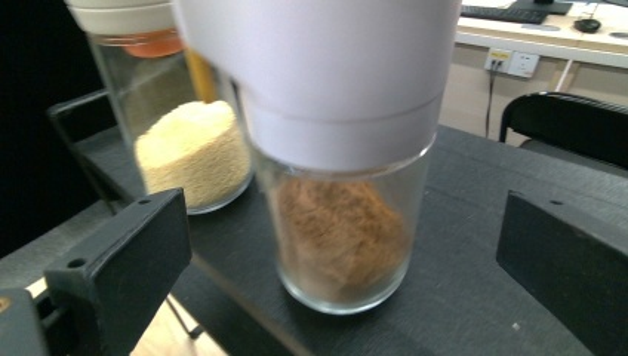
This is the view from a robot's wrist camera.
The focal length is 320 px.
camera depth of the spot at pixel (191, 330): 0.44 m.
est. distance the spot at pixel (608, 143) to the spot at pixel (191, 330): 1.37 m.
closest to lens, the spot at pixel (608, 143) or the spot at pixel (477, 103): The spot at pixel (608, 143).
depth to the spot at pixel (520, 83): 1.74 m.
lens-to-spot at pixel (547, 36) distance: 1.53 m.
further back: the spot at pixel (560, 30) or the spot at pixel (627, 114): The spot at pixel (560, 30).
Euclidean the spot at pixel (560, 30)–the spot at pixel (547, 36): 0.09 m.
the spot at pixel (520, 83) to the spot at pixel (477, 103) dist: 0.24 m.
